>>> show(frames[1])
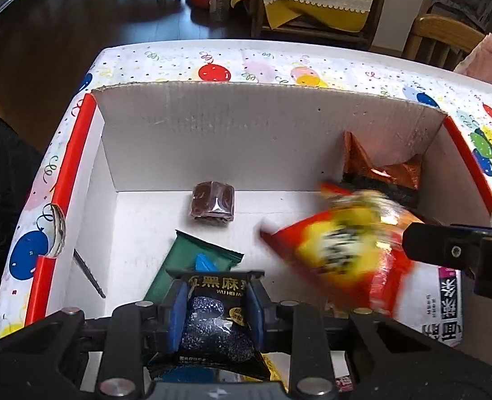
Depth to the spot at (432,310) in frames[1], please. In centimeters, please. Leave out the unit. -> 19.9
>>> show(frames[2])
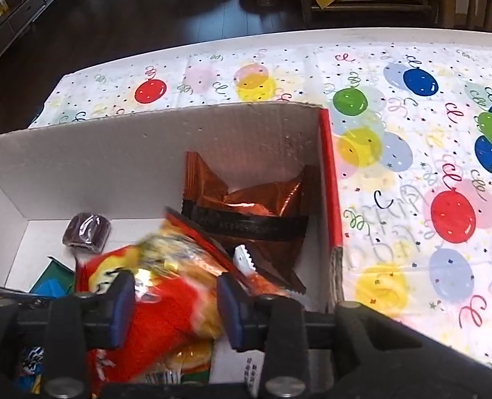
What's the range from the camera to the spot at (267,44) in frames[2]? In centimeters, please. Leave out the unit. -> 45.6
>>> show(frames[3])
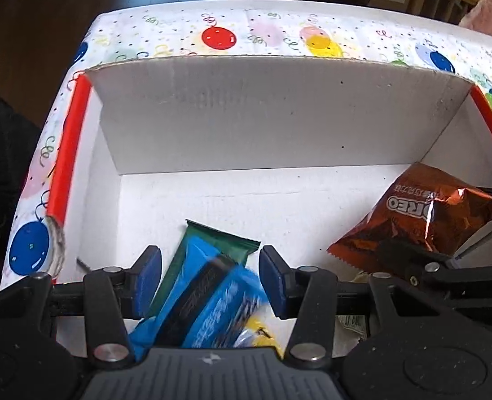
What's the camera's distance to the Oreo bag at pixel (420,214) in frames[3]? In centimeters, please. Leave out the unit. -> 16.5
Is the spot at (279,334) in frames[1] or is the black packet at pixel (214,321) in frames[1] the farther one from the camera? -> black packet at pixel (214,321) in frames[1]
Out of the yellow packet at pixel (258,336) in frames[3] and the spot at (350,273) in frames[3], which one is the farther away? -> spot at (350,273) in frames[3]
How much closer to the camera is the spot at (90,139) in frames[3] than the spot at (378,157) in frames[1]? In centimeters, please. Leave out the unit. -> 10.8
